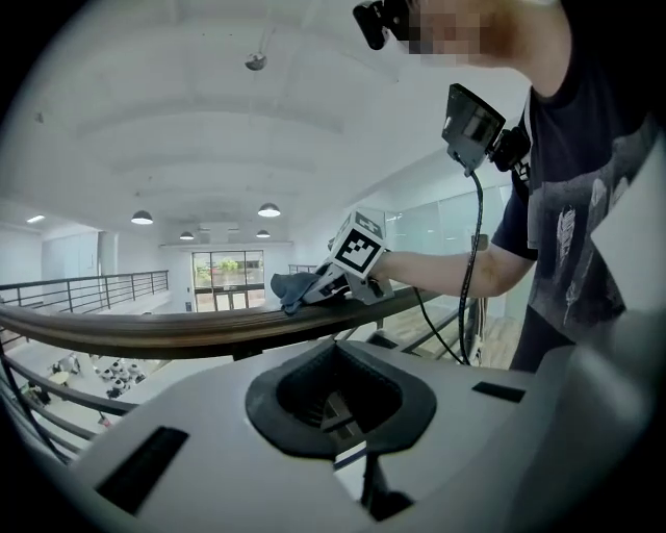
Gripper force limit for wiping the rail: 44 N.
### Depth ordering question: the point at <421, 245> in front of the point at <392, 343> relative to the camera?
No

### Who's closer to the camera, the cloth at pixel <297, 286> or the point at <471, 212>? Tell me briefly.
Should be the cloth at pixel <297, 286>.

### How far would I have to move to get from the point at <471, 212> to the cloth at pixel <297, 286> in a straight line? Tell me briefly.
Straight line: 11 feet.

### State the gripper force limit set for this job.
The gripper force limit is 44 N.

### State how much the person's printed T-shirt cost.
Can't tell from the photo

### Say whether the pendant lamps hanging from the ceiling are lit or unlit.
The pendant lamps appear to be lit.

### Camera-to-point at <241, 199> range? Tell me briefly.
Somewhere near 13 feet.

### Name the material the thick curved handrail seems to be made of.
Brown wood, by its look

